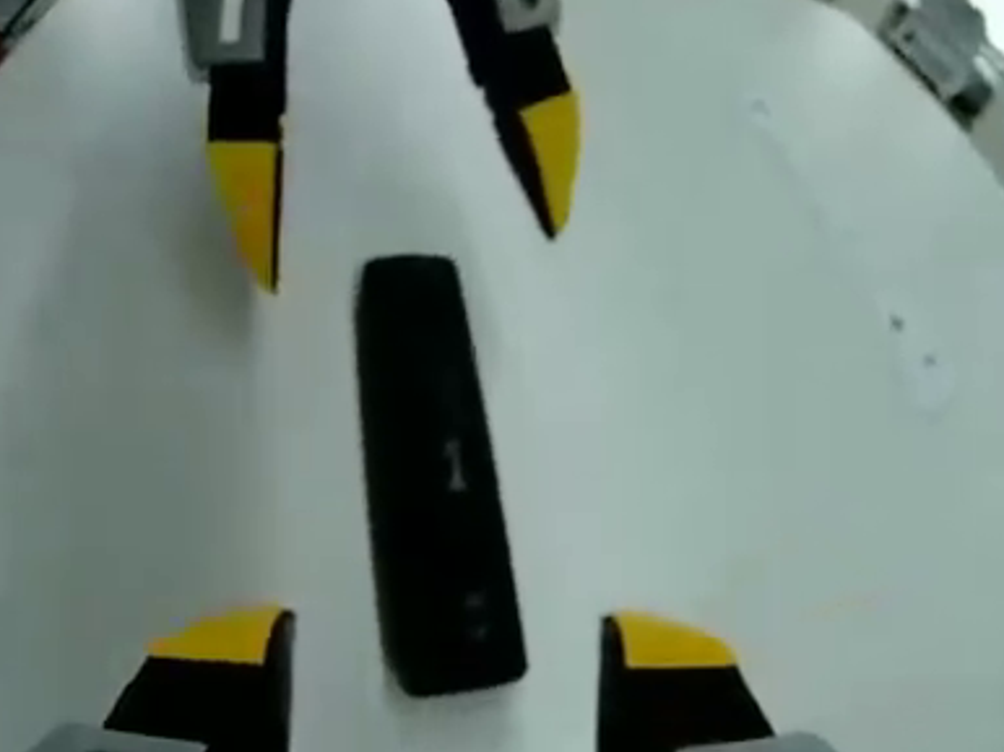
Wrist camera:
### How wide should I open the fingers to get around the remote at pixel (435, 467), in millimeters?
~40 mm

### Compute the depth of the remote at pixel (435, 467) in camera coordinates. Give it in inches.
~7 in

